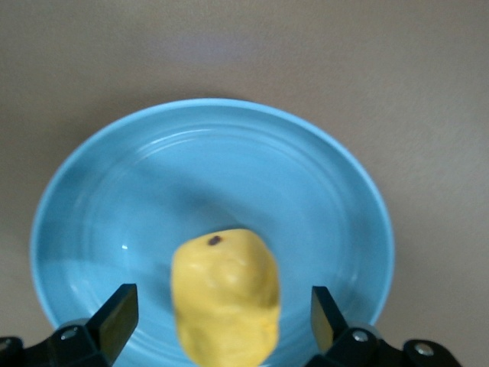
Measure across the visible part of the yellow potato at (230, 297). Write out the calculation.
Actual span ≈ 5.6 cm
Edge pixels: (172, 297), (280, 297)
Apparent span = 280 − 172 = 108 px
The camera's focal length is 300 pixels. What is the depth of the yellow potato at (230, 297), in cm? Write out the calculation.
Distance = focal length × actual span / apparent span = 300 × 5.6 / 108 = 15.6 cm
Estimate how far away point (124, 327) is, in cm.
13.3
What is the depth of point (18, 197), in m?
0.166
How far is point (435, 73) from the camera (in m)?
0.154
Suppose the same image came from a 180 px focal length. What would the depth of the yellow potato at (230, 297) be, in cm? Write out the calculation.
Distance = focal length × actual span / apparent span = 180 × 5.6 / 108 = 9.3 cm
